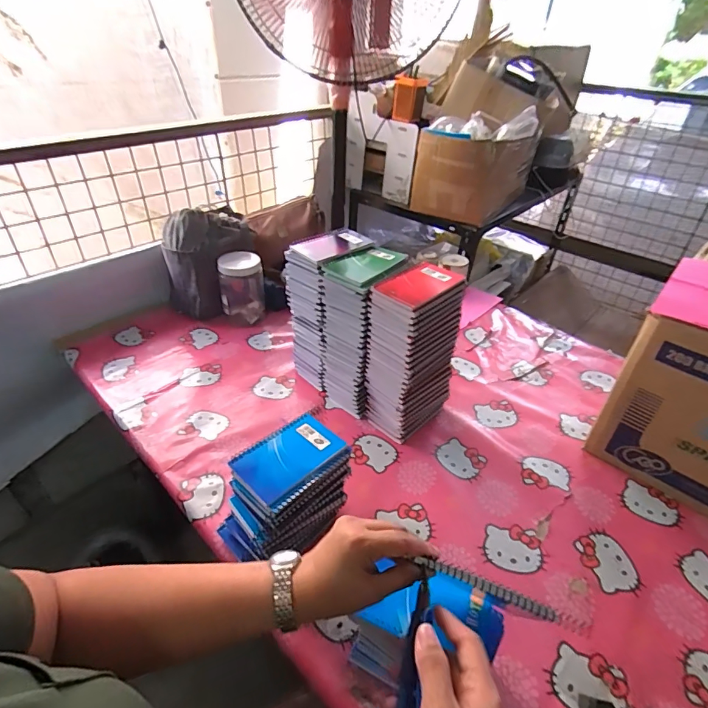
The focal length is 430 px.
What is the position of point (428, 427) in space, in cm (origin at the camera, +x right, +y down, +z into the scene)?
(13.8, 13.5, 79.1)

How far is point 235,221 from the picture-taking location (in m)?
1.03

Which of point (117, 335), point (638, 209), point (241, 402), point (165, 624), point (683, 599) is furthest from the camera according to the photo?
point (638, 209)

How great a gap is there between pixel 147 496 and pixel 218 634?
1.00 meters

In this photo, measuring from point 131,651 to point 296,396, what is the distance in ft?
1.75

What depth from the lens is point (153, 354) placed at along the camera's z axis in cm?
94.7

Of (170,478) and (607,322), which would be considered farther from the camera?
(607,322)

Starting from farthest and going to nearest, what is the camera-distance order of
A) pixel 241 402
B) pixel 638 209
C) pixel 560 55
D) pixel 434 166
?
1. pixel 638 209
2. pixel 560 55
3. pixel 434 166
4. pixel 241 402

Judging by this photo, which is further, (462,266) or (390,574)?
(462,266)

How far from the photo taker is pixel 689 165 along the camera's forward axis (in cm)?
144.8

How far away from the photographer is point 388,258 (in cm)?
74.3

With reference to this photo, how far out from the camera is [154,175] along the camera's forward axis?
3.212 feet

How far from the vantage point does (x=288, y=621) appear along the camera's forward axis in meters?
0.36

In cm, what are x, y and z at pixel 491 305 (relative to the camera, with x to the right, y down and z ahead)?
(36.4, -12.7, 113.9)

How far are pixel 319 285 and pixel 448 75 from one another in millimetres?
900

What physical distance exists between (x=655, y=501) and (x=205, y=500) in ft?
2.32

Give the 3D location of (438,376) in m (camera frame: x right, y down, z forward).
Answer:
(0.148, 0.040, 0.752)

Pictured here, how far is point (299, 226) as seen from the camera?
1.20 meters

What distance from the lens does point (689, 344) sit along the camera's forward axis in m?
0.57

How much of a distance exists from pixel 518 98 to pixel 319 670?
4.129 feet

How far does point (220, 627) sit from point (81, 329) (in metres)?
0.83

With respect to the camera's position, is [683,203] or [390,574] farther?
[683,203]

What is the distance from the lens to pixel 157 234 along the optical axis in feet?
3.38
